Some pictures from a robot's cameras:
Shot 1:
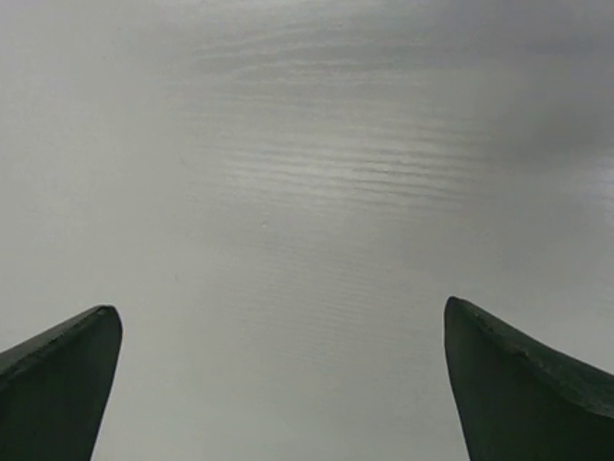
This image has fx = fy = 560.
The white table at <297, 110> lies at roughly 21.5 centimetres from the camera.
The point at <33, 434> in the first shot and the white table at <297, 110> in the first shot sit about 14.9 centimetres from each other.
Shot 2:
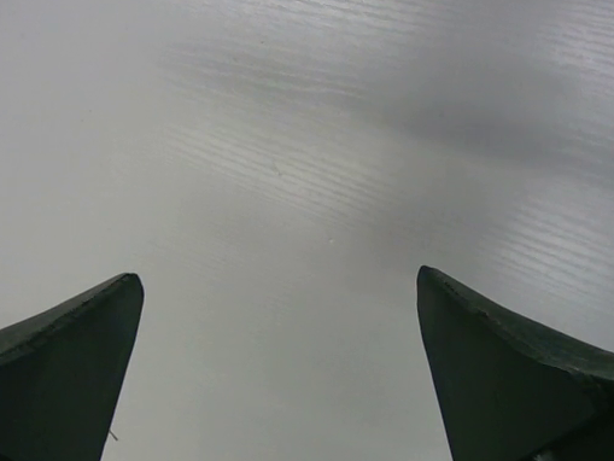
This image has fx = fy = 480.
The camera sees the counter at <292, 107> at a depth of 22.1 centimetres.
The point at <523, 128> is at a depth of 18.8 centimetres.
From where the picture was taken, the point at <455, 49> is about 18.6 centimetres away.
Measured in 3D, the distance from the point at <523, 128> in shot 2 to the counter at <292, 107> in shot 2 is 9.9 centimetres.
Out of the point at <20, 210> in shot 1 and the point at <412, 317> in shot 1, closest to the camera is the point at <412, 317> in shot 1.
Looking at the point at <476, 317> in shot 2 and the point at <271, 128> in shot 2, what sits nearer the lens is the point at <476, 317> in shot 2.
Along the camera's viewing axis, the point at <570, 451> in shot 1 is 7.9 centimetres out.
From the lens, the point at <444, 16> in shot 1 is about 17.8 centimetres away.
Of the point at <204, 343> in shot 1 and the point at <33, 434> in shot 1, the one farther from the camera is the point at <204, 343> in shot 1.
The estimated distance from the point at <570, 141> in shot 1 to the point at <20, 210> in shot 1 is 28.5 centimetres.
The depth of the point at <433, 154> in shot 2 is 20.5 centimetres.
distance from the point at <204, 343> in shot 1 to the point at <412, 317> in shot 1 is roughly 12.4 centimetres
